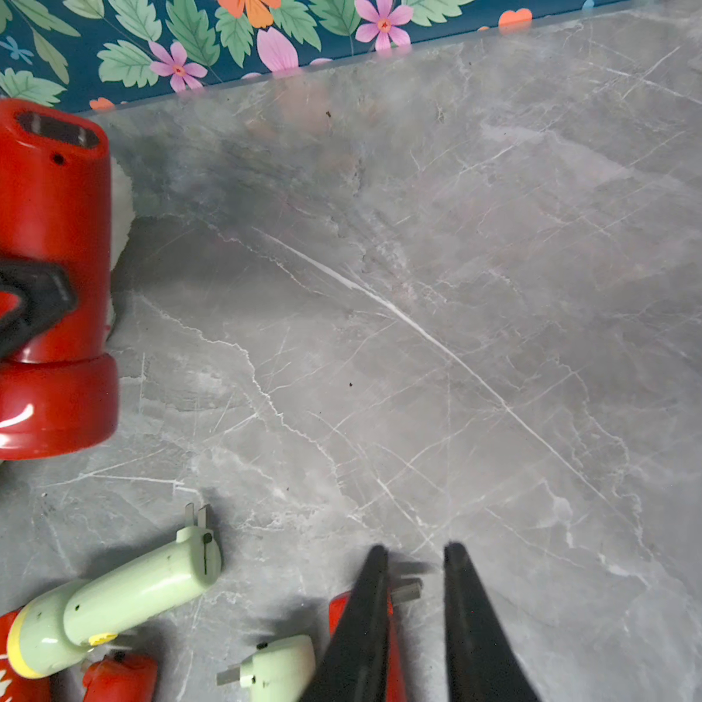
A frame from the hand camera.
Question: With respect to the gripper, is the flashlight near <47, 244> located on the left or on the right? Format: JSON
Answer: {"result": "left"}

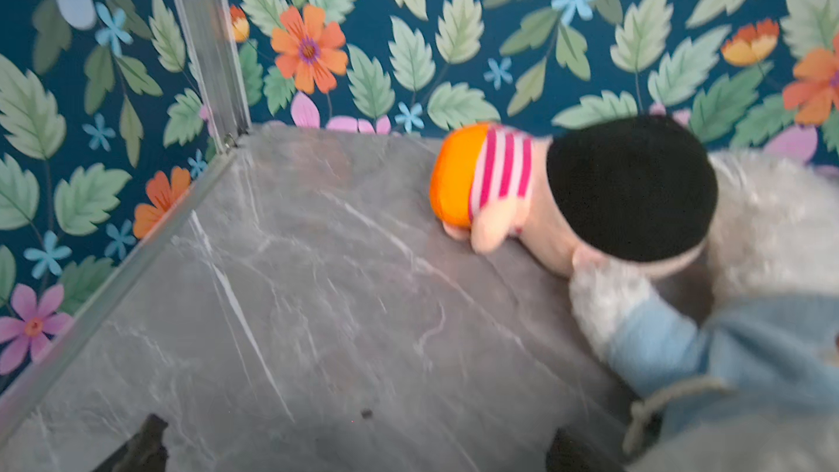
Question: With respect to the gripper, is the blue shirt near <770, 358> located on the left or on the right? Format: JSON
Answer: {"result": "right"}

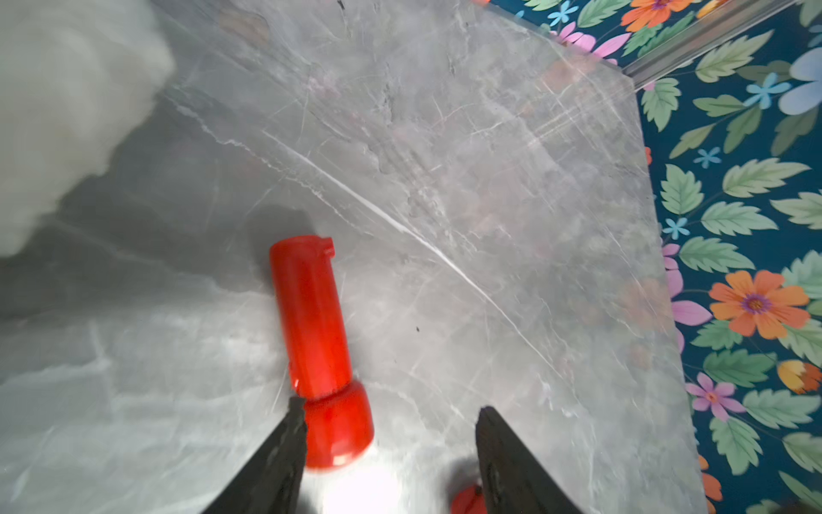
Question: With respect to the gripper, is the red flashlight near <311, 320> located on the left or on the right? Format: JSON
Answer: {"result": "left"}

